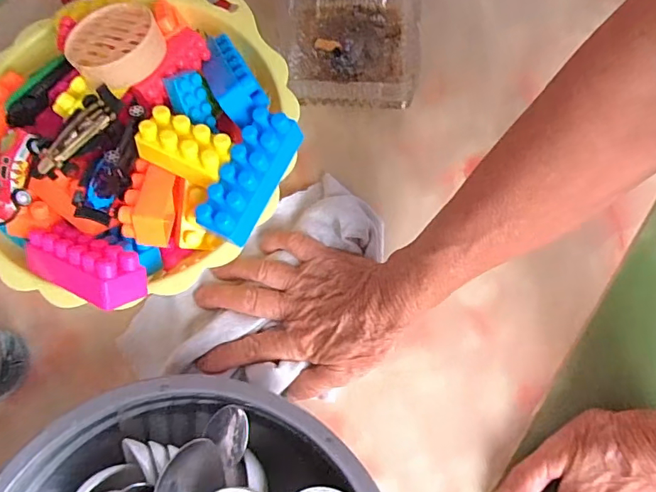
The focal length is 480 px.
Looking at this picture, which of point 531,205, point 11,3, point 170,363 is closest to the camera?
point 531,205

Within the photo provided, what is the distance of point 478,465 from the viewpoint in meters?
0.33

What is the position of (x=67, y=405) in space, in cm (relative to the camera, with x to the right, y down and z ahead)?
(-19.4, 11.9, 36.0)

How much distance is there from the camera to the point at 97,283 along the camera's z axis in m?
0.28

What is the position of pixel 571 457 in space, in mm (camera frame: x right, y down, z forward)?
(155, 135, 307)

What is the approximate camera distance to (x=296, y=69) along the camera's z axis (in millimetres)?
418

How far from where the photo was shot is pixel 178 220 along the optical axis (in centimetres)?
33.5

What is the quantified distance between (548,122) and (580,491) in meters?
0.23

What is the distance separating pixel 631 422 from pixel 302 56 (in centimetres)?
37.0

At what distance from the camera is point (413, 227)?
38.6 centimetres

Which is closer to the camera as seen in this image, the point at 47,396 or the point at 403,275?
the point at 403,275

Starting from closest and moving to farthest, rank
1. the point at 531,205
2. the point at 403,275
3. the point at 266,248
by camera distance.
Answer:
the point at 531,205 → the point at 403,275 → the point at 266,248

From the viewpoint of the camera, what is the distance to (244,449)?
30.4cm

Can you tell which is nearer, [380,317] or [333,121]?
[380,317]

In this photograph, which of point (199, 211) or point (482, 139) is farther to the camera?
point (482, 139)

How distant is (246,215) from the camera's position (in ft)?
1.00

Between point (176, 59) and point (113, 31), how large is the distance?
0.142 feet

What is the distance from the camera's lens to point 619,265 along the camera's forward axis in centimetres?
36.8

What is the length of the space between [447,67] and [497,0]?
8.5 centimetres

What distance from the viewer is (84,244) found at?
11.83 inches

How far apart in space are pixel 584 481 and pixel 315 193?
271 mm

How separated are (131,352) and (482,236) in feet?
0.89

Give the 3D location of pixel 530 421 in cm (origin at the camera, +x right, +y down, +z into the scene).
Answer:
(14.3, 12.4, 34.1)
